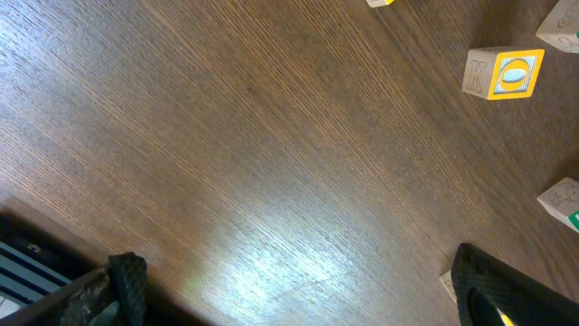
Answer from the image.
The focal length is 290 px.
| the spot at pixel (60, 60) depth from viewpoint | 0.20 m |
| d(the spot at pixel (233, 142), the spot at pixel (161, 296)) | 0.19 m |
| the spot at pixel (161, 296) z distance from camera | 0.30 m |
